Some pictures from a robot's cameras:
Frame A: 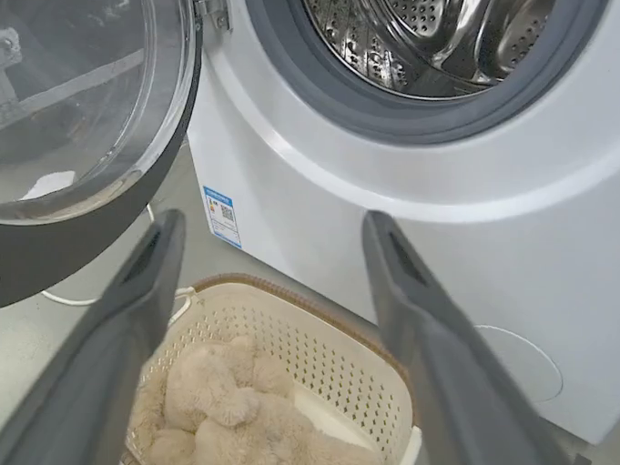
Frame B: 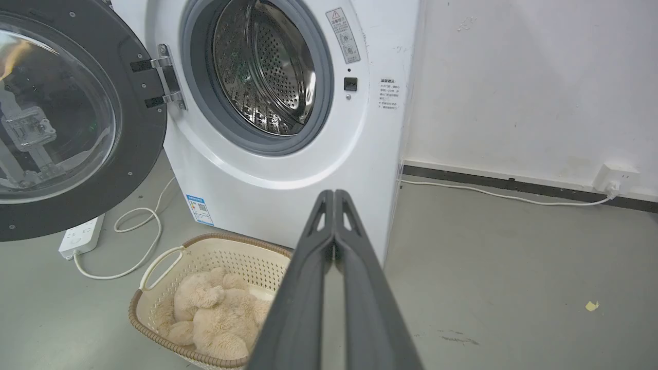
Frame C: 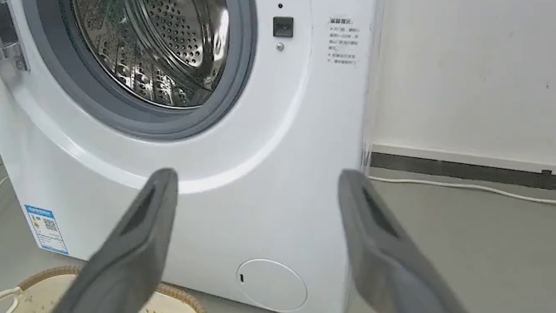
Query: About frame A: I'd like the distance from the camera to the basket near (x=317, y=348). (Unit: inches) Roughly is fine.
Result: The distance between the lens and the basket near (x=317, y=348) is 21 inches.
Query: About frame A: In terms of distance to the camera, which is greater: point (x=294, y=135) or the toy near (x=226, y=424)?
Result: Of point (x=294, y=135) and the toy near (x=226, y=424), the more distant from the viewpoint is point (x=294, y=135).
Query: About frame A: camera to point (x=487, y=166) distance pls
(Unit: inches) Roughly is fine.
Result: The distance between the camera and point (x=487, y=166) comes out to 16 inches.
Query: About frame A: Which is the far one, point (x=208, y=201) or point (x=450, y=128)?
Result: Between point (x=450, y=128) and point (x=208, y=201), the one that lies farther from the camera is point (x=208, y=201).
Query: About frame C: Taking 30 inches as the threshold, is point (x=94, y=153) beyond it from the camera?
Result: no
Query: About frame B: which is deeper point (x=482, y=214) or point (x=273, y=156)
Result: Comparing point (x=273, y=156) and point (x=482, y=214), the more distant object is point (x=482, y=214).
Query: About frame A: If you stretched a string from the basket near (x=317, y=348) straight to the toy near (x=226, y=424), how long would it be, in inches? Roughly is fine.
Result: The segment joining the basket near (x=317, y=348) and the toy near (x=226, y=424) has a length of 6 inches.
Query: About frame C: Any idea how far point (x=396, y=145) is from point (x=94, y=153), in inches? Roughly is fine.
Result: Point (x=396, y=145) and point (x=94, y=153) sit about 28 inches from each other.
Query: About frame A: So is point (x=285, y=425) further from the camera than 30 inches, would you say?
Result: no
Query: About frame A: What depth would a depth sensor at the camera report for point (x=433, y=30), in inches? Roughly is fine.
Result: Looking through the camera, point (x=433, y=30) is about 29 inches away.
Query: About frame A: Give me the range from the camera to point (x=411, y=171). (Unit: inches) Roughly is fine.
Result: The range from the camera to point (x=411, y=171) is 19 inches.
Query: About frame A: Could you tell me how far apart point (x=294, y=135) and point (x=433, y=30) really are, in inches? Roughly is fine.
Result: A string stretched from point (x=294, y=135) to point (x=433, y=30) would measure 14 inches.
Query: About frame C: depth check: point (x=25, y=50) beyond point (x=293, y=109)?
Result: yes
